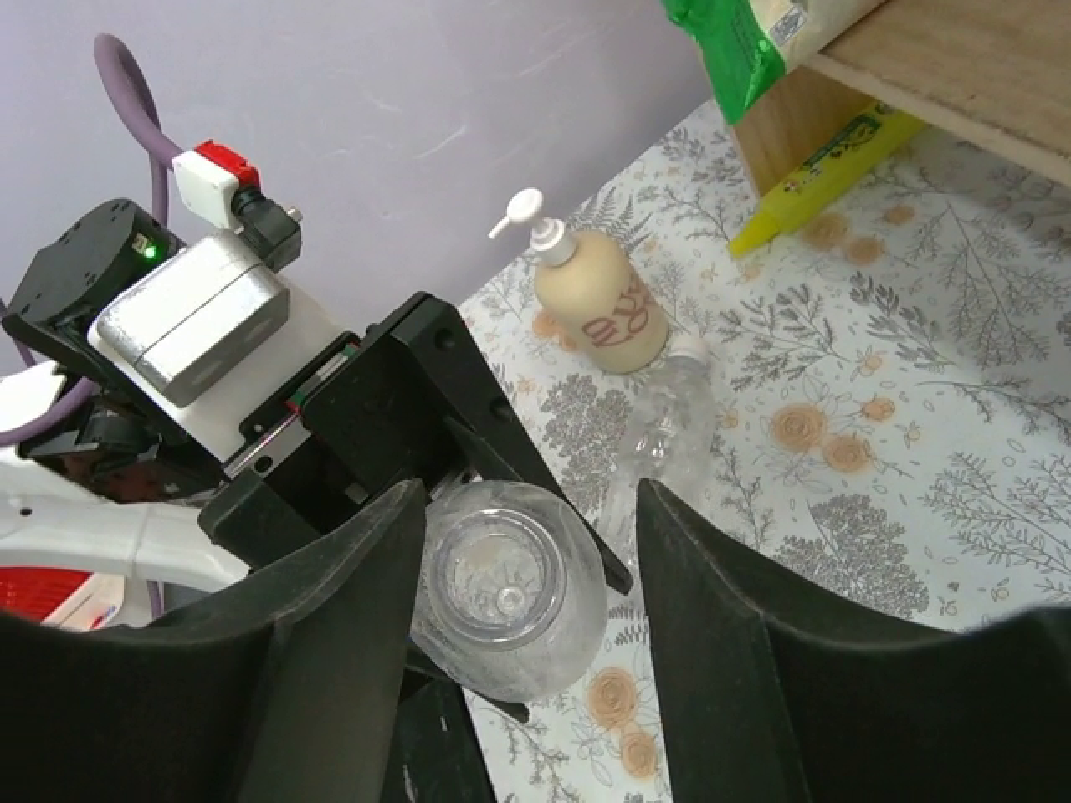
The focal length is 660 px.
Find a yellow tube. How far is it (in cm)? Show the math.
Location: (879, 129)
Edge pixels: (805, 162), (835, 198)
Size in the image = √((835 − 805)² + (198 − 162)²) = 47 px
Physical size ≈ 3.9 cm
Depth = focal length × physical size / size in the image = 660 × 3.9 / 47 = 54.8 cm
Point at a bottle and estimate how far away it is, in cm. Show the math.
Location: (589, 288)
Edge pixels: (546, 310), (619, 246)
Size in the image = √((619 − 546)² + (310 − 246)²) = 97 px
Physical size ≈ 7.6 cm
Depth = focal length × physical size / size in the image = 660 × 7.6 / 97 = 51.7 cm
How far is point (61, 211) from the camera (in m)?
0.58
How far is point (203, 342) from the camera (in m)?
0.17
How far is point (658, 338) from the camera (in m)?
0.57
